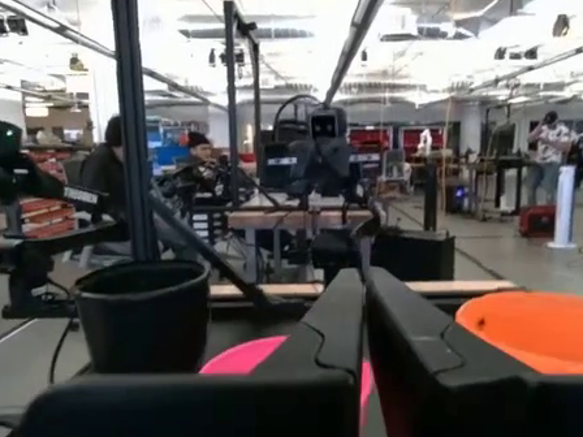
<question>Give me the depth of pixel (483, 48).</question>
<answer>200.4 inches.</answer>
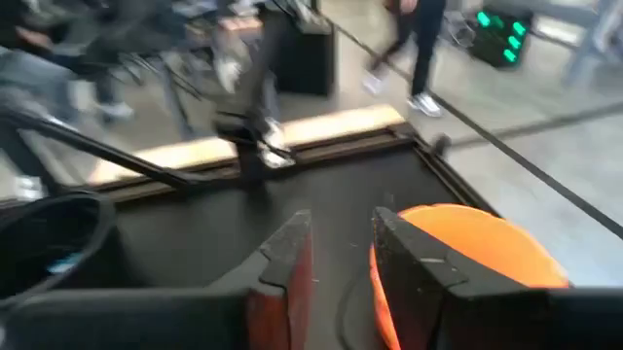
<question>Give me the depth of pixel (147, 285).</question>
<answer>18.5 inches.</answer>
